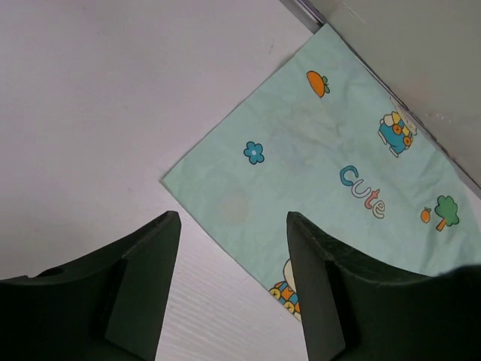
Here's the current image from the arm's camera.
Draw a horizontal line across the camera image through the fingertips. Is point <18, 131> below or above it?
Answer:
above
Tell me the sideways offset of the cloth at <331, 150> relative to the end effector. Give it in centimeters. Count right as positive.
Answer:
+11.8
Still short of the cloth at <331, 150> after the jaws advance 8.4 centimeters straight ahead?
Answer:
yes
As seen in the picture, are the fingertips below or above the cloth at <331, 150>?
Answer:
below
